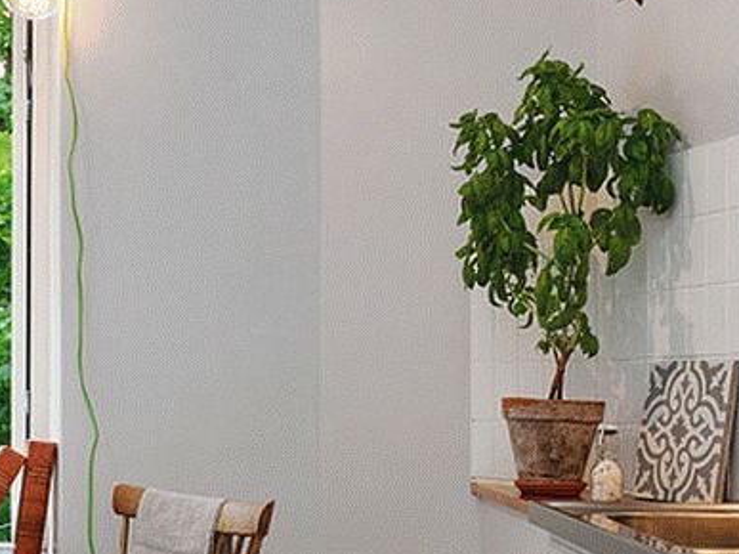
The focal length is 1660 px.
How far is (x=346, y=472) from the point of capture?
3.47 metres

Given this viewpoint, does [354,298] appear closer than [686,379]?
No

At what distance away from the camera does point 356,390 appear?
3487 millimetres

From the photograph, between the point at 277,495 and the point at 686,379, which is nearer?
the point at 686,379

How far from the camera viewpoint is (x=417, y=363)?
11.3 ft

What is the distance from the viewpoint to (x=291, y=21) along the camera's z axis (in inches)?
146

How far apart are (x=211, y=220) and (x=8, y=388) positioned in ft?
2.11

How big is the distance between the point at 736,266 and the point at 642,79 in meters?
0.55

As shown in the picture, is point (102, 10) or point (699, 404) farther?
point (102, 10)

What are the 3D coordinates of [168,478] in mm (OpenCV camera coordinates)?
(-439, 442, 3611)

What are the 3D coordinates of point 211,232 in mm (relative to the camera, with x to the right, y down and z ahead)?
(-351, -99, 3671)

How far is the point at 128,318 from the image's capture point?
3.65 metres

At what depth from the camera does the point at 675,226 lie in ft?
9.71

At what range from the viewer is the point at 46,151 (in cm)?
380

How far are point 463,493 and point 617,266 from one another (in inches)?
27.9

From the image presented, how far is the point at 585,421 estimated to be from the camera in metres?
2.93

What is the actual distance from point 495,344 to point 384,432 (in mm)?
291

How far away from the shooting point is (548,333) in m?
3.04

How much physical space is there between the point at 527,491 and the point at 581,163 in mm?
573

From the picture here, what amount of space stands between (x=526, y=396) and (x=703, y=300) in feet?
2.05

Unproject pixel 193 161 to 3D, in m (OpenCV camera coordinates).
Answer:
(-0.39, -0.26, 3.68)
